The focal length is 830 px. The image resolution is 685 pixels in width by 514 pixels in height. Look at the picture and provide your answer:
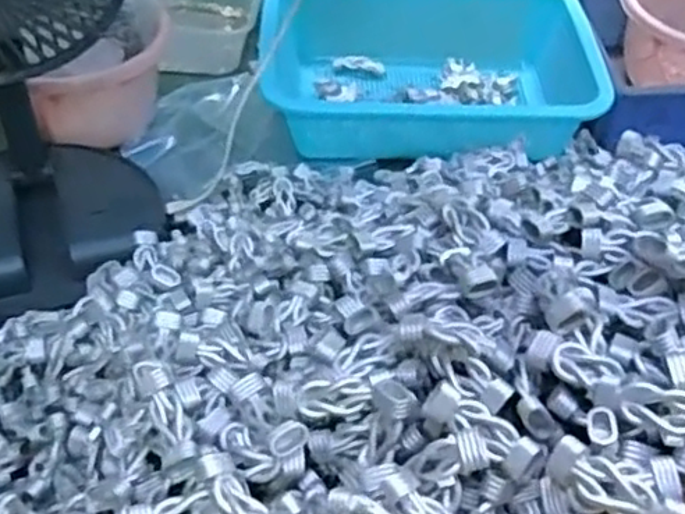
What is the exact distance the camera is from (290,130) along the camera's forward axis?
652mm

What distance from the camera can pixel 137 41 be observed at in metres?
0.63

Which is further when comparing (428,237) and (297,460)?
(428,237)

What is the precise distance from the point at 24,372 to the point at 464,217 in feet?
0.81

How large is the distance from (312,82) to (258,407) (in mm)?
440

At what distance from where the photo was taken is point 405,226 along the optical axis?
0.40 m

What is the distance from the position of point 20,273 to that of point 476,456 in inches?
14.63

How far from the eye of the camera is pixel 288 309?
38.7 cm

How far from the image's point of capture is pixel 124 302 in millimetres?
441

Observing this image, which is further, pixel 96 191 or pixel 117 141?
pixel 117 141

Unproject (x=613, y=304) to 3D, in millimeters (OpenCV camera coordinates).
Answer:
(108, 19, 326)

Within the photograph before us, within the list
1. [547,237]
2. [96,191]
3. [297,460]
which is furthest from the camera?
[96,191]

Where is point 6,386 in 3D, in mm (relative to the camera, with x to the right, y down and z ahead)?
(-176, 69, 450)

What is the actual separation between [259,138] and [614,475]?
44.8 cm

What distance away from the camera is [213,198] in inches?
24.24

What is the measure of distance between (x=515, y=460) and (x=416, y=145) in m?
0.38

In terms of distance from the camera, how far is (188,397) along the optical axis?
0.35 m

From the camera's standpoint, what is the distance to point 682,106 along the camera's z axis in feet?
2.17

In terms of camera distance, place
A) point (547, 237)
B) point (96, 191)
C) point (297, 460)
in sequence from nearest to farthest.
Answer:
1. point (297, 460)
2. point (547, 237)
3. point (96, 191)

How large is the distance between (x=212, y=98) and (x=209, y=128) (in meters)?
0.03

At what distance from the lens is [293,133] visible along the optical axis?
2.142 feet

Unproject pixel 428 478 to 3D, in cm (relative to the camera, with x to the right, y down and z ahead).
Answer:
(3.0, 7.8, 28.9)
